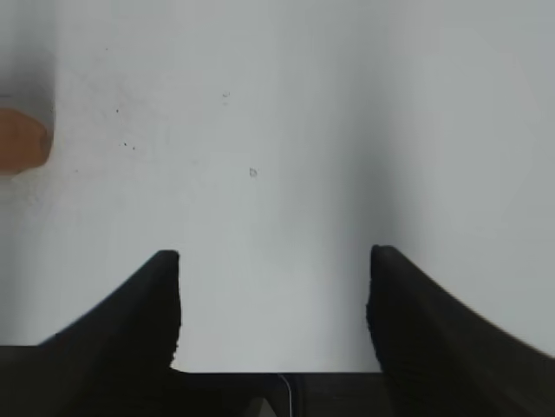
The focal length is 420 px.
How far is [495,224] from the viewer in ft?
1.296

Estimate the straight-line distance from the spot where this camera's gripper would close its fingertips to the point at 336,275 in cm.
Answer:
28.9

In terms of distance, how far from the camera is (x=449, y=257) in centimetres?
39.5

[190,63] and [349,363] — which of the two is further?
[190,63]

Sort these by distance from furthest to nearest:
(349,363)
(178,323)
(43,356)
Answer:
(349,363) → (178,323) → (43,356)

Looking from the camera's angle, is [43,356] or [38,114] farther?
[38,114]

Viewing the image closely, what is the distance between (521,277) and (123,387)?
15.67 inches

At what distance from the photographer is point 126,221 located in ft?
1.376

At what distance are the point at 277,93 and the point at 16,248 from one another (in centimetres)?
30.0

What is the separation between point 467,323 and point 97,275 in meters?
0.400

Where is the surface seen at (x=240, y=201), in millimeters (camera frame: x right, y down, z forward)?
(-38, 9, 414)

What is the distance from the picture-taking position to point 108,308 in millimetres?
87

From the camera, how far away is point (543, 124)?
1.317ft

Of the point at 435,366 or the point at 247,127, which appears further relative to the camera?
the point at 247,127

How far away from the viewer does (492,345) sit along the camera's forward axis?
74 mm

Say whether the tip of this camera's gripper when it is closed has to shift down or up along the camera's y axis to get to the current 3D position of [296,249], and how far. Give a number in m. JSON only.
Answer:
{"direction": "down", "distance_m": 0.029}

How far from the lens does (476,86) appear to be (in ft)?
1.344

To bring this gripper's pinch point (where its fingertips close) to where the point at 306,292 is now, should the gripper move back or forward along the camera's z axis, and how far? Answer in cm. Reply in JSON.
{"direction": "forward", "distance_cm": 27.9}

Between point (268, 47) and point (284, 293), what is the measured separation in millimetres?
243

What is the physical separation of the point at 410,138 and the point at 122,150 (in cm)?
28.3

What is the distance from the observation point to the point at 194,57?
0.433 meters

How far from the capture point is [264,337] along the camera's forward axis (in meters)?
0.399

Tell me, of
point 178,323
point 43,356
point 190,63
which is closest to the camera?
point 43,356

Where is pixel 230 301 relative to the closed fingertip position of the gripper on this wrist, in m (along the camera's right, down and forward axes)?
(-0.046, 0.078, 0.283)

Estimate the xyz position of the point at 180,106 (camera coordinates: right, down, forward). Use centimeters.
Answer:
(-9.9, -8.6, 42.8)

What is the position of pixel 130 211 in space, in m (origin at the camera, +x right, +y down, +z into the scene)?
(-0.147, 0.019, 0.420)
